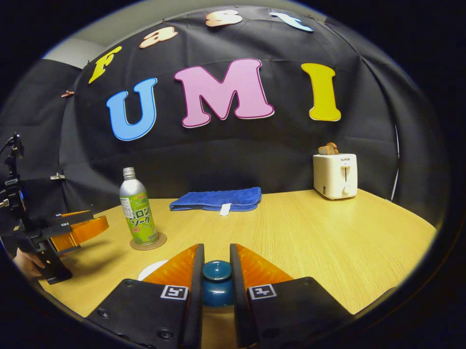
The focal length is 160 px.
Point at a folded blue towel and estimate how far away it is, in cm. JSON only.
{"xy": [217, 198], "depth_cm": 65.3}
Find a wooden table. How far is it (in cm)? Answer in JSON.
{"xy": [317, 242], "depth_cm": 24.6}
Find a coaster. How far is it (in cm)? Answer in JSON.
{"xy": [152, 246], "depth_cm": 31.8}
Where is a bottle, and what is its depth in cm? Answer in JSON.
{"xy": [138, 213], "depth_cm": 30.7}
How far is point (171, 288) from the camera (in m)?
0.062
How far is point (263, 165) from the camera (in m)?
0.658
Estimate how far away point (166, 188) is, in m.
0.788
